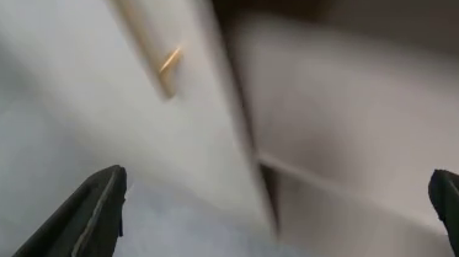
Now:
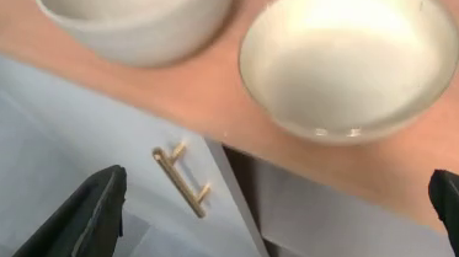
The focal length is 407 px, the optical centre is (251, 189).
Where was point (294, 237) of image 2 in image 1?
[297, 163]
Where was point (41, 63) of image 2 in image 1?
out of view
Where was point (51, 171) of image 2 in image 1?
[3, 97]
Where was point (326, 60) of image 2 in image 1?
out of view
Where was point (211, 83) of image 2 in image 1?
out of view
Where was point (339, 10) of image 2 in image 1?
out of view
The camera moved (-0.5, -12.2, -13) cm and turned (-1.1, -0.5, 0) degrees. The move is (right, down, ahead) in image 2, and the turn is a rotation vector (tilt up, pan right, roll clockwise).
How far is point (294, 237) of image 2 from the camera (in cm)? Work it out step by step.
Match in image 1: (297, 163)
Lens distortion: small
With the camera's turn undone = (297, 163) rotated by (1.1, 0.5, 0) degrees = (301, 155)
Disparity in y = 155 − 237 = -82 px
Pixels from centre = 155 − 189 = -34 px
Depth = (focal length × move down − pixels from centre × move ahead) ÷ disparity = (407 × (-12.2) − (-34) × (-13)) ÷ (-82) = (-4965.4 − 442) ÷ (-82) = -5407.4 ÷ (-82) = 65.9 cm
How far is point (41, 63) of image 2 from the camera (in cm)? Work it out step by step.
Match in image 1: out of view, so can't triangulate
Depth by eye ≈ 35.1 cm
